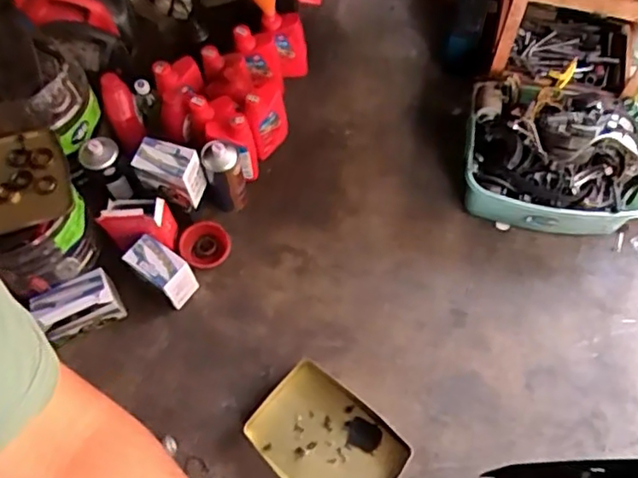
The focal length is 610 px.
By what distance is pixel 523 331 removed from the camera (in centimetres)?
148.3

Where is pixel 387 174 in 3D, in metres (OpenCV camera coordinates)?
(0.190, -0.178, 1.680)

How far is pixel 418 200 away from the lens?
1630 millimetres

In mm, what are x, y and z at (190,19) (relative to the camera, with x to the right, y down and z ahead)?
(-341, -587, 1647)

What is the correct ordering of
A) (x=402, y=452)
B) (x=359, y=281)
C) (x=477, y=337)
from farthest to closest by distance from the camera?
1. (x=359, y=281)
2. (x=477, y=337)
3. (x=402, y=452)

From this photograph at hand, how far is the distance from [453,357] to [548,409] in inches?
9.77

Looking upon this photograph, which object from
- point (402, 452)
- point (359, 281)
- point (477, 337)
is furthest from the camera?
point (359, 281)

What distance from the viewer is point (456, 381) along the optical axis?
1.424 m

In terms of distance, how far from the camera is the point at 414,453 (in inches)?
52.25

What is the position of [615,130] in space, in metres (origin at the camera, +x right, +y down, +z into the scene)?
(0.718, -0.264, 1.442)

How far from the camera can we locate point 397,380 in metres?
1.393

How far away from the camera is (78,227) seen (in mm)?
1349

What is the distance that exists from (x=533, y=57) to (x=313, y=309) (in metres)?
0.932

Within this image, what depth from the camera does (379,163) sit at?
171.8cm

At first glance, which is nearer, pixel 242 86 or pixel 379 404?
pixel 379 404

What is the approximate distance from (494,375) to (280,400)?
0.498m

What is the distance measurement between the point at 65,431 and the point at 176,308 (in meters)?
1.177

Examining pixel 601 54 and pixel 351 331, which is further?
pixel 601 54

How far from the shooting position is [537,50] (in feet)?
5.460

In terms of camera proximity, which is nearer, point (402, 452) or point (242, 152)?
point (402, 452)

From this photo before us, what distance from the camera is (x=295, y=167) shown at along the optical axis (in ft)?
5.586

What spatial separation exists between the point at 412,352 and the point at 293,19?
95.7 cm

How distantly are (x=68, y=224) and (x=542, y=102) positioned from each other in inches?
44.38
